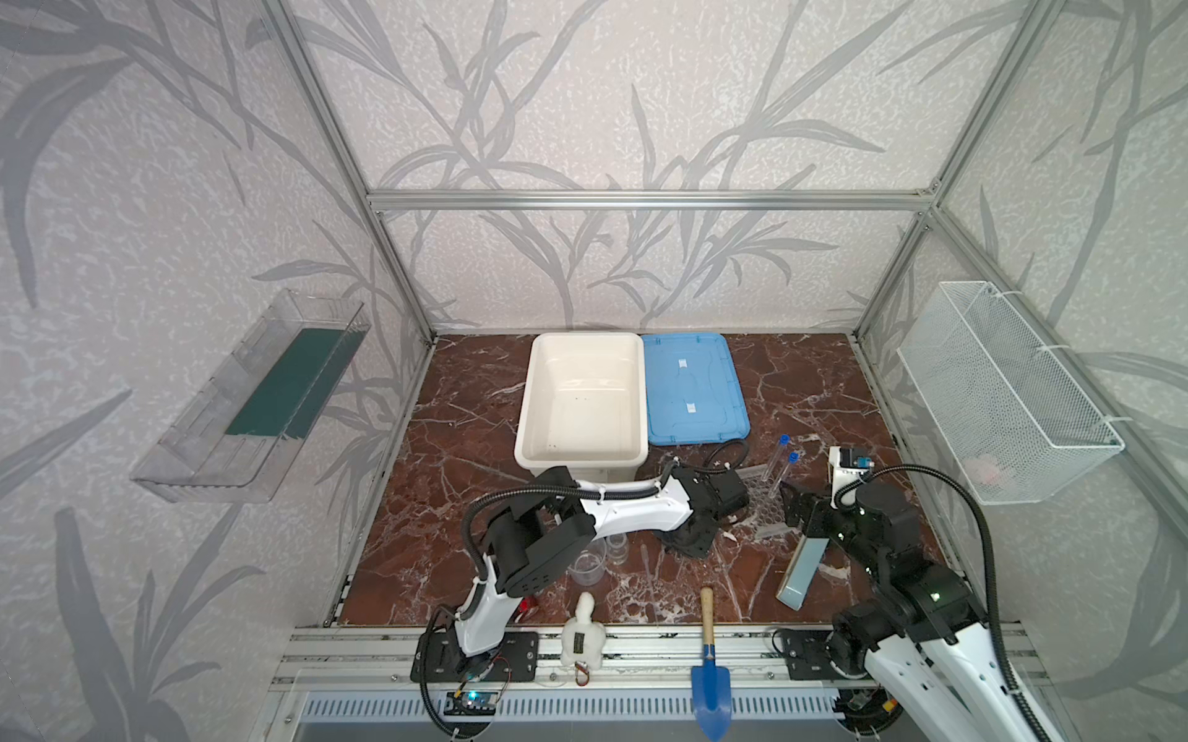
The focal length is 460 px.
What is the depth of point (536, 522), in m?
0.537
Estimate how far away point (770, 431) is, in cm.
104.3
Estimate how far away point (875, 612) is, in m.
0.671
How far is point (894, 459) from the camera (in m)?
1.005
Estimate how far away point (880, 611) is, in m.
0.670
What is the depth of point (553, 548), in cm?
47.9
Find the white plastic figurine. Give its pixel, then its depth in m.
(583, 639), 0.737 m
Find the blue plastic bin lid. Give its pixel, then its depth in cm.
(705, 404), 108.0 cm
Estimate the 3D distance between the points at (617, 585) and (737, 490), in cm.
30.7
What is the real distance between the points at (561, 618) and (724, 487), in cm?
37.4
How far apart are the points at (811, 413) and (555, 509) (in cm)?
75.0
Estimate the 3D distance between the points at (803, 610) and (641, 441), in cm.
40.1
